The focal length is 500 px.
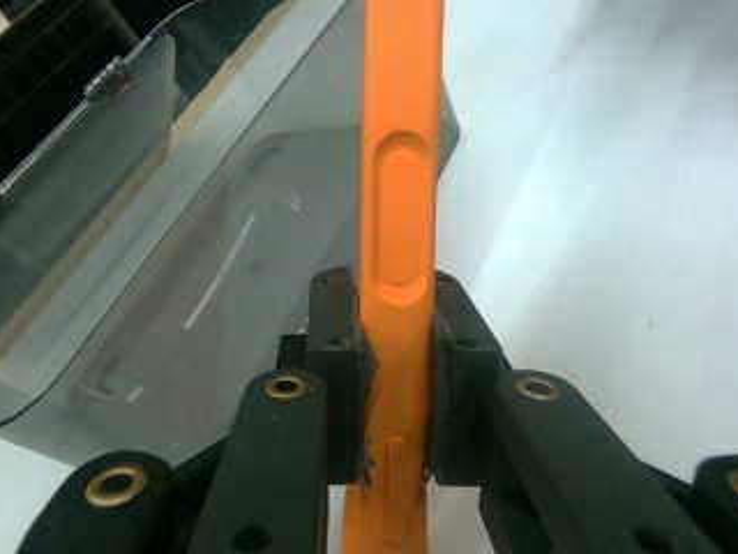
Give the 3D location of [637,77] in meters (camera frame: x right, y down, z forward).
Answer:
(0.125, -0.093, 0.240)

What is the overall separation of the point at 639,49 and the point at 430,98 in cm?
22.5

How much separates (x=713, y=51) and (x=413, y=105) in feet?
0.725

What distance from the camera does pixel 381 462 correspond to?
8.6 centimetres

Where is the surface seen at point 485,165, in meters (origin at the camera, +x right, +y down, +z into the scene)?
(0.056, -0.055, 0.248)

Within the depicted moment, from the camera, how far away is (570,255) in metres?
0.198

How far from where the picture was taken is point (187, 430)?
0.221 m

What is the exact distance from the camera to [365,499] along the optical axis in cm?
8.6

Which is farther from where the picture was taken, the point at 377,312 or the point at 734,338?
the point at 734,338

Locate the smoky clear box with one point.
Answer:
(134, 266)

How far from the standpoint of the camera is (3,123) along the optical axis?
4.666ft

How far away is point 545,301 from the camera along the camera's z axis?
19.1cm

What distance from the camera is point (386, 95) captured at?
79 mm

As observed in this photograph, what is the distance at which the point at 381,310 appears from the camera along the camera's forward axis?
0.276 ft

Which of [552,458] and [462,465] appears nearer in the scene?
[552,458]

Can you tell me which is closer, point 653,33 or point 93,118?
point 653,33

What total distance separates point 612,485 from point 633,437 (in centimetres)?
11.3

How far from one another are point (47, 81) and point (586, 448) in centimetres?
186.7
